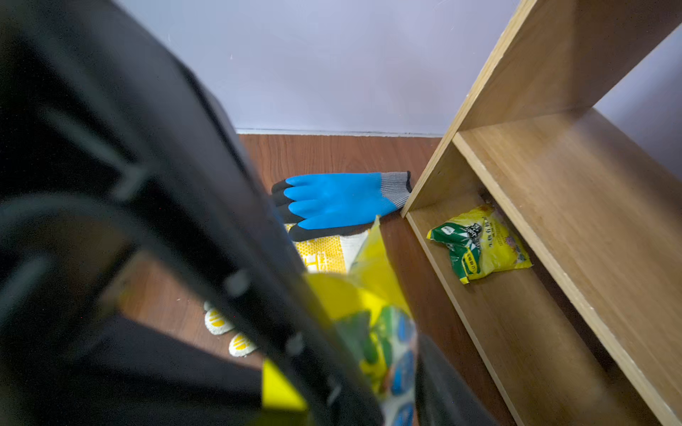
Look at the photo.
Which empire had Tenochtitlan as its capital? Tenochtitlan was the capital of the Aztec Empire.
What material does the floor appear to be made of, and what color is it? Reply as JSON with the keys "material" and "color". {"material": "wood", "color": "reddish brown"}
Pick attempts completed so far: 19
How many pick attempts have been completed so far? So far, 19 pick attempts have been completed.
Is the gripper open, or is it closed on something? Closed on something
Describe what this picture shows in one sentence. A dark gripper holds a bright yellow package above a wooden floor with gloves on it, next to a wooden shelf that has a yellow and green packet on it.
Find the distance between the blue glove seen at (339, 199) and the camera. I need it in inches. 15.5
